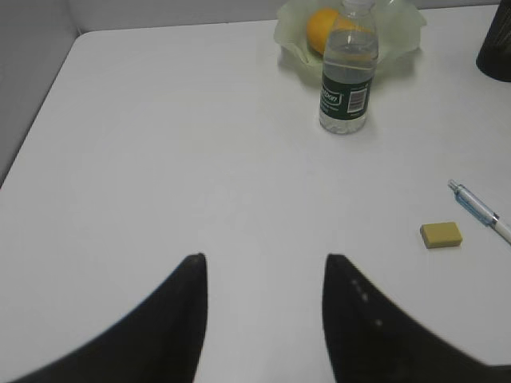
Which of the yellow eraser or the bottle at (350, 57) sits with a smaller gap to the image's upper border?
The bottle
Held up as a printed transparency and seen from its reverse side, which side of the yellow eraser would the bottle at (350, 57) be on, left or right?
Right
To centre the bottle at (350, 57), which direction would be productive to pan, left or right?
Right
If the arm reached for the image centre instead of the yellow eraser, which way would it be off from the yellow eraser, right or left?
Left
